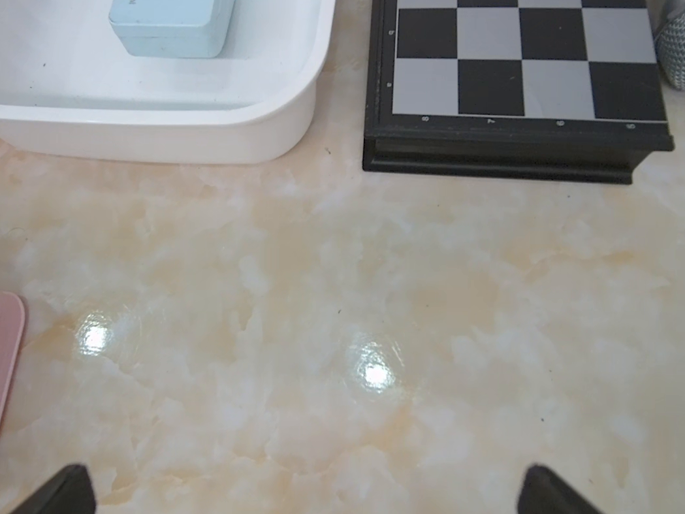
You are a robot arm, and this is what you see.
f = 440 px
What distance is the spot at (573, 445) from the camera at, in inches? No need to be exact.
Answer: 9 in
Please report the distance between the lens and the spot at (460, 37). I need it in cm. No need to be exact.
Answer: 27 cm
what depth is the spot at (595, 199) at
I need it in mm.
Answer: 274 mm
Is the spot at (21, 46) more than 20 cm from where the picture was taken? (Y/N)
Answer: Y
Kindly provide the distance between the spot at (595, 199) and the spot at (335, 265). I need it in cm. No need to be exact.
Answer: 16 cm
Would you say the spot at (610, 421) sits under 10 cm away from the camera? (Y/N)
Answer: N
